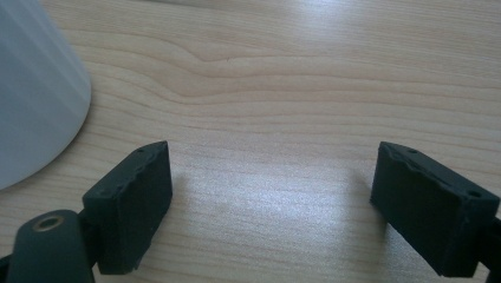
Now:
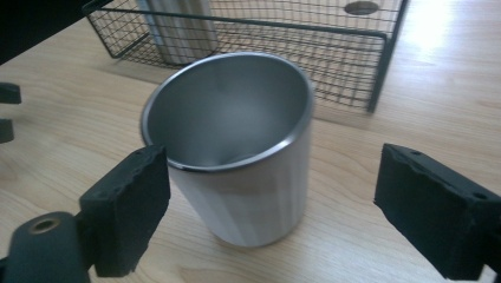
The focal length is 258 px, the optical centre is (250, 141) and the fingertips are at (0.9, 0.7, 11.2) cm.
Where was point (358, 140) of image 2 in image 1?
[192, 22]
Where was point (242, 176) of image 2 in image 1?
out of view
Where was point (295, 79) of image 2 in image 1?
out of view
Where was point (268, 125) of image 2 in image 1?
out of view
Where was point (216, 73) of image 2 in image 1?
out of view
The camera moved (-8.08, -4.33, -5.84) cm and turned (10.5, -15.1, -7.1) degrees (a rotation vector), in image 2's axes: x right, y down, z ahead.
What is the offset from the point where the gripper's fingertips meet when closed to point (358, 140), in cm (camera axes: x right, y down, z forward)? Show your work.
Same point in image 1: (192, 22)
Lens distortion: small
With the camera's turn undone = (192, 22) rotated by (-10.5, 15.1, 7.1) degrees = (274, 75)
Shift in x = 274 - 358 = -84 px
Pixels from centre = 274 - 250 = 24 px
Depth = (focal length * move right - pixels from centre * move ahead) / shift = (258 * (-8.08) - 24 * (-5.84)) / (-84) = (-2084.64 - (-140.16)) / (-84) = -1944.48 / (-84) = 23.1 cm
Right of the camera: about 9.8 cm
Down from the camera: about 0.0 cm
Offset = (right, down, depth) - fingertips = (9.8, 0.0, 23.1) - (0.9, 0.7, 11.2) = (8.9, -0.7, 11.9) cm
Would closing now pinch that exact spot? no
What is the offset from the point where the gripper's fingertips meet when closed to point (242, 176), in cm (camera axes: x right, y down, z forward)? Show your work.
Same point in image 1: out of view, so can't triangulate
Estimated depth: about 11.2 cm
Right of the camera = (x - centre x) * depth / focal length = (242 - 250) * 11.2 / 258 = -0.3 cm
Down from the camera = (y - centre y) * depth / focal length = (176 - 141) * 11.2 / 258 = 1.5 cm
Offset = (right, down, depth) - fingertips = (-0.3, 1.5, 11.2) - (0.9, 0.7, 11.2) = (-1.2, 0.8, 0.0) cm
Would closing now pinch that exact spot? yes
